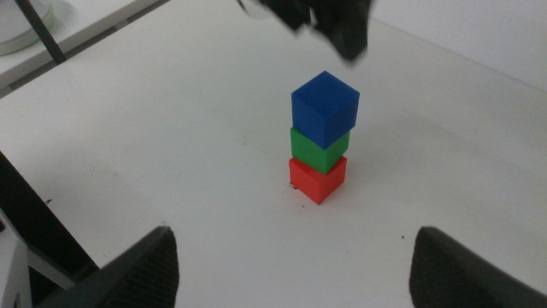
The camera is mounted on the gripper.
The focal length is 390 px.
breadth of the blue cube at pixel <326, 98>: 6.9 cm
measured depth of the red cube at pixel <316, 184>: 44.9 cm
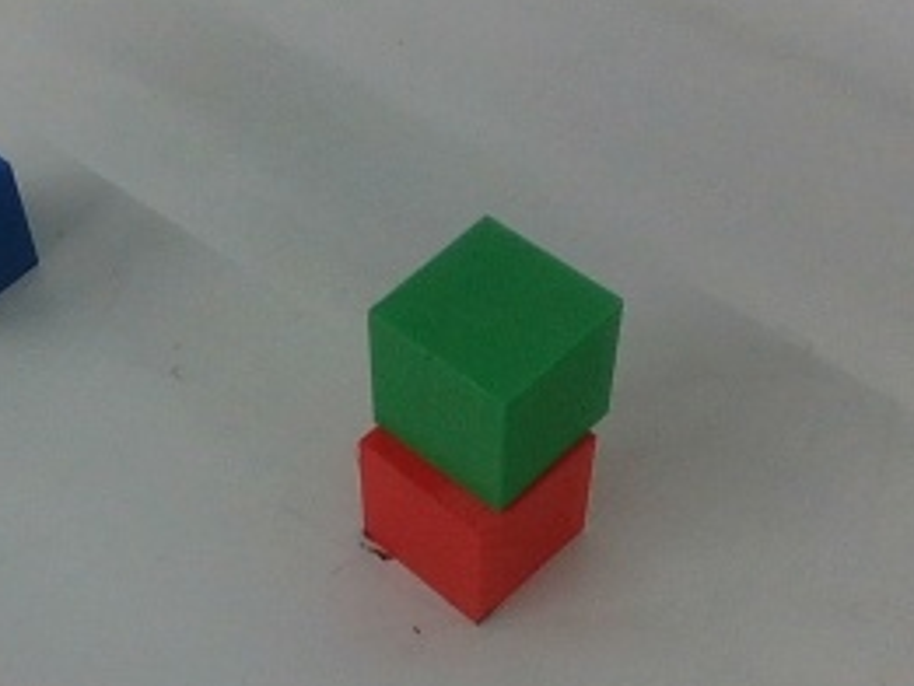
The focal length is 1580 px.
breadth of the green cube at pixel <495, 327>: 6.8 cm
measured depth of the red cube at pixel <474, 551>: 45.4 cm
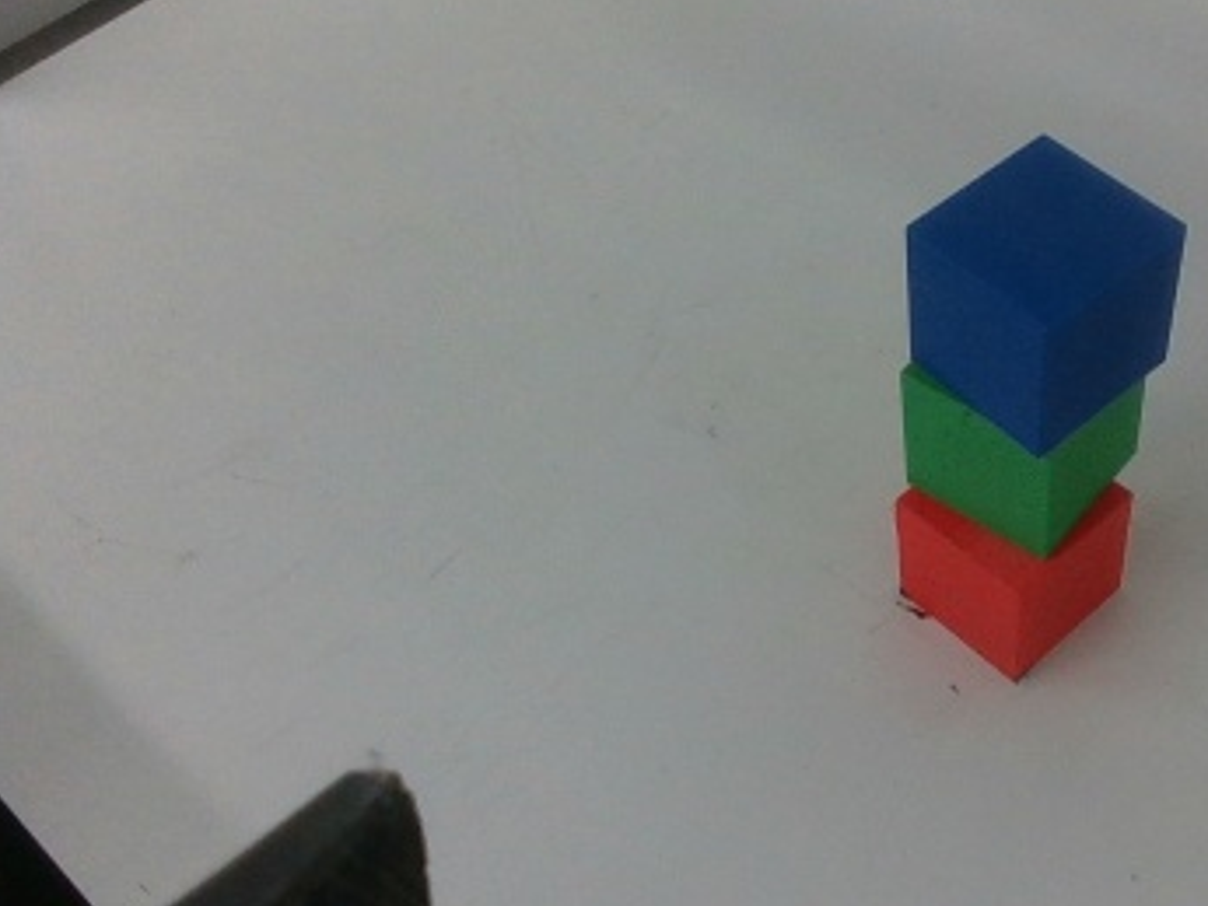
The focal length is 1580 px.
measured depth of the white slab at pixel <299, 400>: 57.0 cm
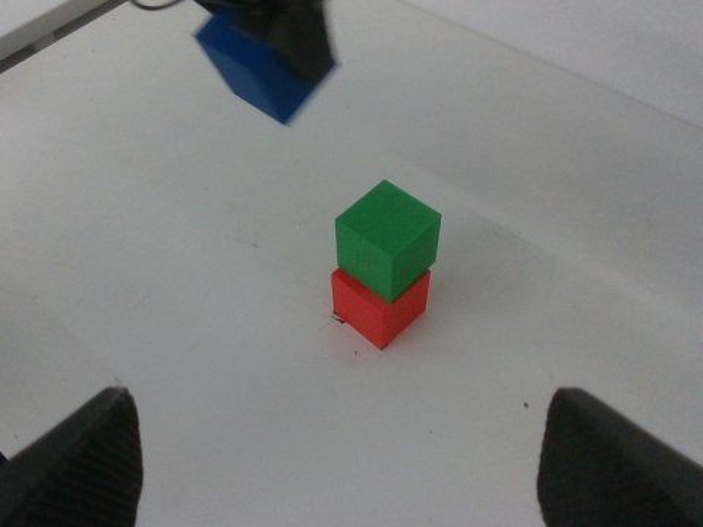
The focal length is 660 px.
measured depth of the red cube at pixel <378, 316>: 45.1 cm
